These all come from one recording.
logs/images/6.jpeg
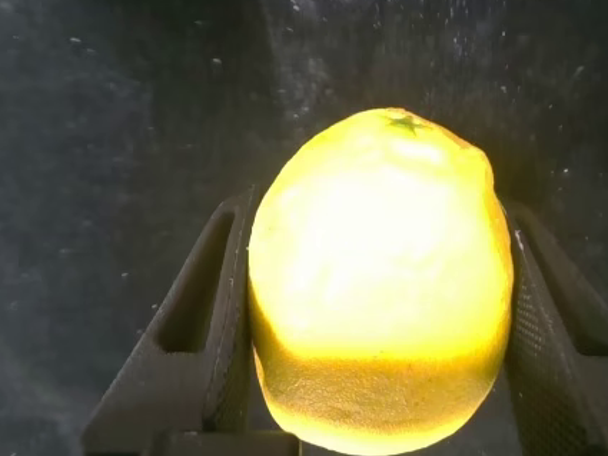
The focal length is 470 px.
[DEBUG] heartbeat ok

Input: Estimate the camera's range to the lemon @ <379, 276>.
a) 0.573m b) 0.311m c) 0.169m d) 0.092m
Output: d
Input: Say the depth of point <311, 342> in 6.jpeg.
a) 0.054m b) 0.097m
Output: b
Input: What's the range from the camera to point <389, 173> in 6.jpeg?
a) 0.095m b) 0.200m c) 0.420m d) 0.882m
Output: a
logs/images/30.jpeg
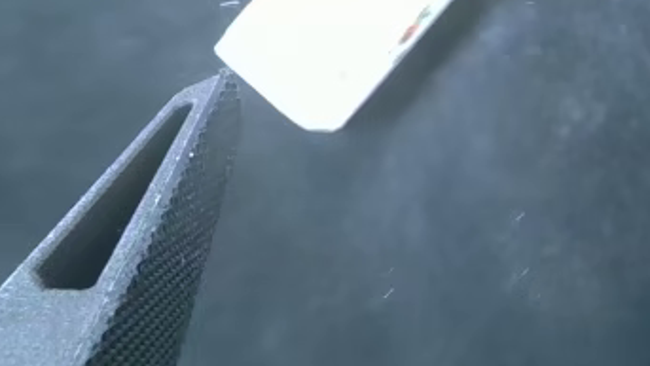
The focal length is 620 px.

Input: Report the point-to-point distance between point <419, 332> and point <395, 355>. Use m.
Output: 0.012m
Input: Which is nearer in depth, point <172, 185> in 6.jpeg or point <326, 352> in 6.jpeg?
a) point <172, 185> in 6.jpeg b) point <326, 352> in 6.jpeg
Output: b
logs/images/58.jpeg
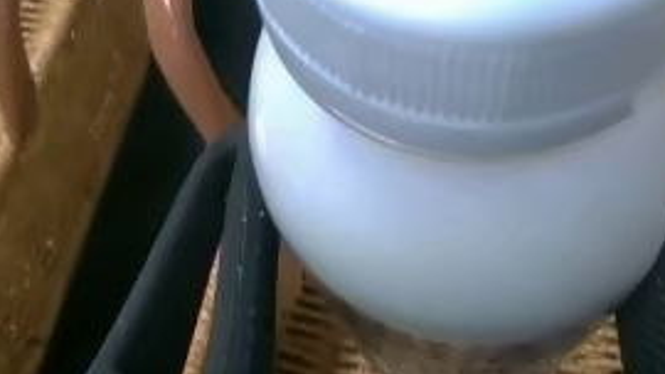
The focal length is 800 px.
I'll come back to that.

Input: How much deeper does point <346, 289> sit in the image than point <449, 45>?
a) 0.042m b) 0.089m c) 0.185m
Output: a
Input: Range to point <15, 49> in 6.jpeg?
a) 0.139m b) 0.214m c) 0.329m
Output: a
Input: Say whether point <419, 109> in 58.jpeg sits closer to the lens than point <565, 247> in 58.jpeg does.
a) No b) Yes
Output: b
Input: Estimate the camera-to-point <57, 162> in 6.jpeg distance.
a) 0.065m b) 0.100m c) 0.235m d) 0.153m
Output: d
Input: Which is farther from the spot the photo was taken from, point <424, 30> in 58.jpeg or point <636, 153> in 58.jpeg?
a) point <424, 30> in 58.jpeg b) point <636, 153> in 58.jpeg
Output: b
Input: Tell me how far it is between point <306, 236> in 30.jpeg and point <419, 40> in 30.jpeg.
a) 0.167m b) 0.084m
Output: b
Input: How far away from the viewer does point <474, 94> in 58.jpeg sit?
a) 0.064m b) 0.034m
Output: a
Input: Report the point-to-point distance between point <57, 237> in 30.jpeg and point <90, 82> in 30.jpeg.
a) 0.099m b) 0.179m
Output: b
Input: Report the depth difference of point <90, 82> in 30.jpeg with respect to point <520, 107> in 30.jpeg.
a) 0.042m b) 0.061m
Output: a
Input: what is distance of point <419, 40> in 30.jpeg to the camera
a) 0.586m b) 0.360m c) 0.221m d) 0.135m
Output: c
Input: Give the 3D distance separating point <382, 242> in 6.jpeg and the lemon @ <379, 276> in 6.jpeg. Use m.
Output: 0.007m
